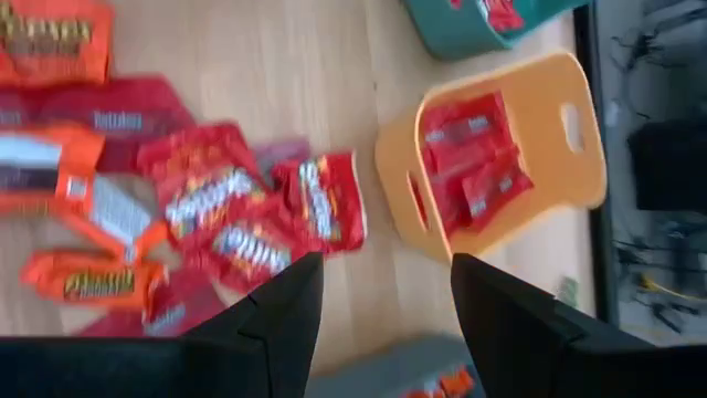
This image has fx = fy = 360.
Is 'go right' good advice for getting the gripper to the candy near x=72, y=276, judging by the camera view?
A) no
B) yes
A)
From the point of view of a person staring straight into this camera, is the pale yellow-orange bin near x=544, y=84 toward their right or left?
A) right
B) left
B)
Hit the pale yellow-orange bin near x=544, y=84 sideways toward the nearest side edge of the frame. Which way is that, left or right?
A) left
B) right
B)
